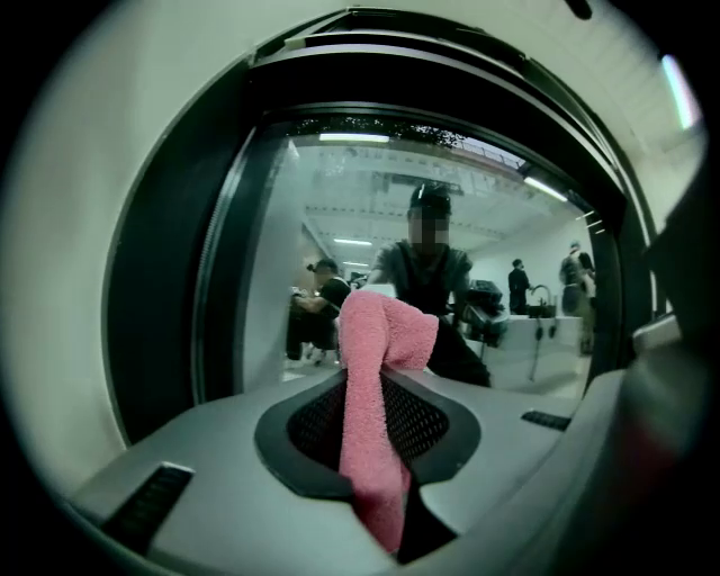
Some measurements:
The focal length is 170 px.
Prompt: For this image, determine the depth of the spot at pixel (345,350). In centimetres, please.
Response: 10.2cm

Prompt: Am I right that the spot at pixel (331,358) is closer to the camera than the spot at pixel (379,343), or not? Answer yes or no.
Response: no

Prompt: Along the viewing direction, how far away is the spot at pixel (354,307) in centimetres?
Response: 11.0cm

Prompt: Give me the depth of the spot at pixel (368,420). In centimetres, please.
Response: 9.0cm

